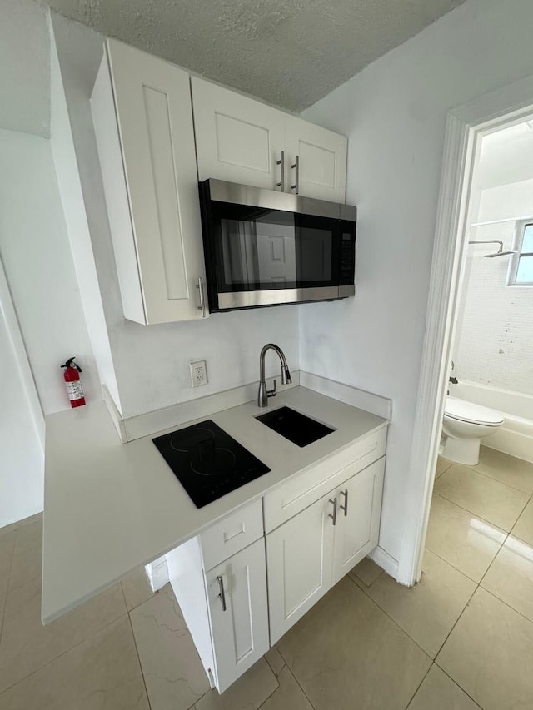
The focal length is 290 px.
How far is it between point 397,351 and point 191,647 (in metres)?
1.62

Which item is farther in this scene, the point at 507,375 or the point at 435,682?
the point at 507,375

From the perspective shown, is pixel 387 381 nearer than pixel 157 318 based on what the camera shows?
No

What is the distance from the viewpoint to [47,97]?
4.02 feet

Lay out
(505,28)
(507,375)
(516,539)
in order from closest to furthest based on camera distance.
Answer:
(505,28) < (516,539) < (507,375)

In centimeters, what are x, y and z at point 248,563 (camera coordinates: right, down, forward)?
(-6, 72, 99)

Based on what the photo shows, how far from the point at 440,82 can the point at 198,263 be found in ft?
3.53

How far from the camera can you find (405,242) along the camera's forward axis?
3.97ft

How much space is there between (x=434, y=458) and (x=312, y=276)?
991mm

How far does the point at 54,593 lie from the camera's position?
0.66m

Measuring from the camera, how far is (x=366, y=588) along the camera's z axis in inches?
58.7

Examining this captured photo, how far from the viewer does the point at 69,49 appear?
95 cm

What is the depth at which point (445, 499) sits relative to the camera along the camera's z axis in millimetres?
2047

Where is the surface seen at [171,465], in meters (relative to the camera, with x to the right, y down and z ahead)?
(-0.36, 0.42, 1.09)

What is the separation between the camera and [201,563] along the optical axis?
88 cm

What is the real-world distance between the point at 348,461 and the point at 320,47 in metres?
1.67

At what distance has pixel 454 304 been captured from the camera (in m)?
1.13

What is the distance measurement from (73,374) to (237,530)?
1.43m

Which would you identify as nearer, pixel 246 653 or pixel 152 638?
pixel 246 653

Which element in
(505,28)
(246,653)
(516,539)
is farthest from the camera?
(516,539)

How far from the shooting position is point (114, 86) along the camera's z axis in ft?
2.65

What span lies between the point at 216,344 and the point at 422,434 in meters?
1.05

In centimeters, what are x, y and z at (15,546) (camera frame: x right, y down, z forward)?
(-157, 120, 178)
